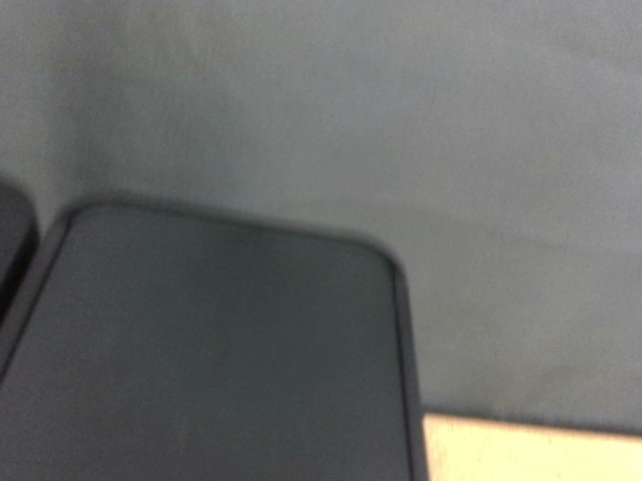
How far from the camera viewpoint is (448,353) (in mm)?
507

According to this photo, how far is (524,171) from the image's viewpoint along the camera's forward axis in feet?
1.308

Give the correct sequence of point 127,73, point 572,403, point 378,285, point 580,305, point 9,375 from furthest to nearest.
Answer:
point 572,403 → point 580,305 → point 127,73 → point 378,285 → point 9,375

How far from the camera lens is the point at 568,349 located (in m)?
0.515

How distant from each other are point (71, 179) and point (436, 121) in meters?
0.223

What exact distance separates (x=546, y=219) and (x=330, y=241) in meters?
0.252

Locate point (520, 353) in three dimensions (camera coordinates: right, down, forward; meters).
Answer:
(0.157, 0.094, 0.511)

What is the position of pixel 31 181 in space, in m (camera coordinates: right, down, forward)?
(-0.183, -0.036, 0.379)

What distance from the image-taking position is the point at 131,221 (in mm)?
203

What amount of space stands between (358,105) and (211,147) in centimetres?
8.8

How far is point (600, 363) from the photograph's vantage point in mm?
533

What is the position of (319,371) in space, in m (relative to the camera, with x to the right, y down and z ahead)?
(-0.003, 0.039, 0.182)

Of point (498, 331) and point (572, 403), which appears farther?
point (572, 403)

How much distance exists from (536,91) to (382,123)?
9.2 cm

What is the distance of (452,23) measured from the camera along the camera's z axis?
0.336 m

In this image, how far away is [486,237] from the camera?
0.431 m

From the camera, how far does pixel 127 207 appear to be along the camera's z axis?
0.207 metres

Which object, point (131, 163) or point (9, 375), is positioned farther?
point (131, 163)

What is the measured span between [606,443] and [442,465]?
6.61 inches

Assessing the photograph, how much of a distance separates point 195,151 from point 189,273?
0.173m

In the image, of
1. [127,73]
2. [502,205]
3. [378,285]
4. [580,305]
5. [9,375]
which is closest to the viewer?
[9,375]

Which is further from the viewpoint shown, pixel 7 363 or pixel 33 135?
pixel 33 135

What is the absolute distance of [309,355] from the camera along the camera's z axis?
0.608ft
